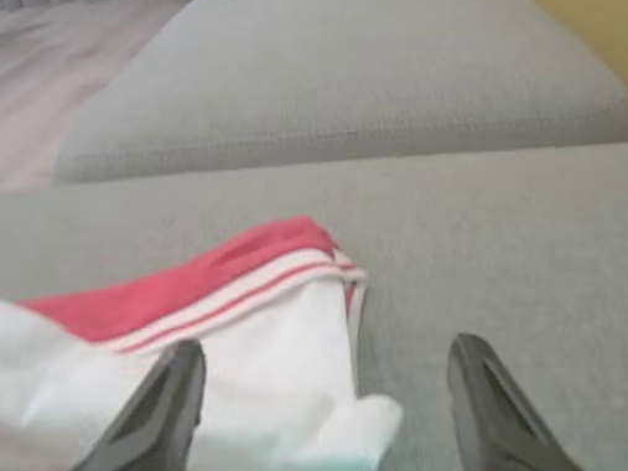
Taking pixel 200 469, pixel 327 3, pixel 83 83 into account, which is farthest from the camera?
pixel 83 83

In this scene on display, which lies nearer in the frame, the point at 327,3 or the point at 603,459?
the point at 603,459

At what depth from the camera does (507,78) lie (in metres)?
0.55

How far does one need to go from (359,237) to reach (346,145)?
0.873 ft

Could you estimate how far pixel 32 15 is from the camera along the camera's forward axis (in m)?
3.40

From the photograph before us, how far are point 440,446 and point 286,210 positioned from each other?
0.17 metres

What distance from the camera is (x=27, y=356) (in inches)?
6.45

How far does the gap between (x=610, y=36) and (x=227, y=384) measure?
67.7cm

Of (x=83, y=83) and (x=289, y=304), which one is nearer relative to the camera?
(x=289, y=304)

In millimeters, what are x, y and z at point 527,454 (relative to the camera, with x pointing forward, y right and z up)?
(78, 28, -29)

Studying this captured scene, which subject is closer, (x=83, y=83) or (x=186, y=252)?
(x=186, y=252)

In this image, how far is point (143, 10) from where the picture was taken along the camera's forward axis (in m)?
3.11

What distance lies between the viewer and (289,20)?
2.484 feet

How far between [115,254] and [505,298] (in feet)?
0.57

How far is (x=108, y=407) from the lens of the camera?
152 mm

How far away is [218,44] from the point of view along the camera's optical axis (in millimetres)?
715

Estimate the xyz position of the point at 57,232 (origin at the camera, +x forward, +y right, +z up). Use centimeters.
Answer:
(31.4, -13.0, 0.1)

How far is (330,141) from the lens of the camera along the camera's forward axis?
21.01 inches

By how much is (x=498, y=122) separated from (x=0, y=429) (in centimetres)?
46.4

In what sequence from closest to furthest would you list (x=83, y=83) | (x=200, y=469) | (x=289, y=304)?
(x=200, y=469), (x=289, y=304), (x=83, y=83)

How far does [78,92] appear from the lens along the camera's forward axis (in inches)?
77.35

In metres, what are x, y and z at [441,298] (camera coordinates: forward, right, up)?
(0.232, 0.049, -0.024)

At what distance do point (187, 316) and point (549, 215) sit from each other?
0.18 m
